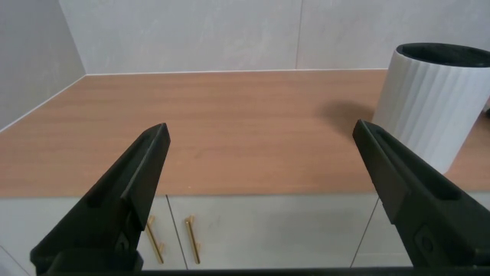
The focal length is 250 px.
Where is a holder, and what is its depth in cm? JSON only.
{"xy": [432, 100], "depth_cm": 37.2}
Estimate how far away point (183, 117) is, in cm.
63.6
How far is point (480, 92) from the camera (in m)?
0.357
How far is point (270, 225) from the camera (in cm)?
50.4
